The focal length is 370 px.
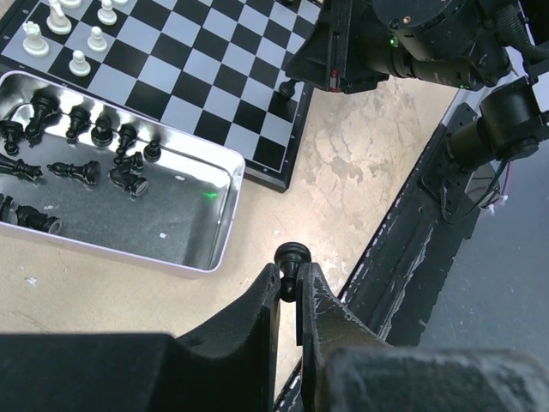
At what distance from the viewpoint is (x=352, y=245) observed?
0.424 metres

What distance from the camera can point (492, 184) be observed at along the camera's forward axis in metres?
0.521

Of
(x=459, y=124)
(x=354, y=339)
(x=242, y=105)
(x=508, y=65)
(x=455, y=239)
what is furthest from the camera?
(x=459, y=124)

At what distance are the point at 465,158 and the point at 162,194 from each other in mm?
403

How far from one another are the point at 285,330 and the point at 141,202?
0.944 ft

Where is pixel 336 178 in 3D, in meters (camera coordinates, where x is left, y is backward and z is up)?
(-0.076, -0.443, 0.034)

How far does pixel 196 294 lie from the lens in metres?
0.345

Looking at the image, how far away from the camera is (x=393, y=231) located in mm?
449

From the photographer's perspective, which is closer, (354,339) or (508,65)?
(354,339)

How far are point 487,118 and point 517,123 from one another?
0.136 ft

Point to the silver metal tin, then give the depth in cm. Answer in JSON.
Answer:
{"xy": [170, 220], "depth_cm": 35.3}

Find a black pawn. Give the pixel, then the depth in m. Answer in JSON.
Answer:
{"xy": [293, 254], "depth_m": 0.148}

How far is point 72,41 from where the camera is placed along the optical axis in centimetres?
35.2

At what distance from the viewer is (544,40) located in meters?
0.217

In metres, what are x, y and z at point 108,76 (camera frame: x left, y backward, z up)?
(0.151, -0.356, 0.118)

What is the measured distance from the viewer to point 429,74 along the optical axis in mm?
273

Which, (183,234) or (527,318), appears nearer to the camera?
(183,234)

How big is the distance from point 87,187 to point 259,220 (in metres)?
0.158

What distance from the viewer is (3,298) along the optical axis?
0.295 m
